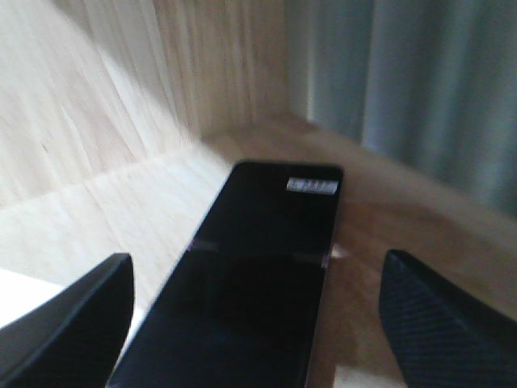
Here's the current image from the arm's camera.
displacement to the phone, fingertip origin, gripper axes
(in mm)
left by 13 millimeters, then down by 56 millimeters, then forward by 49 millimeters
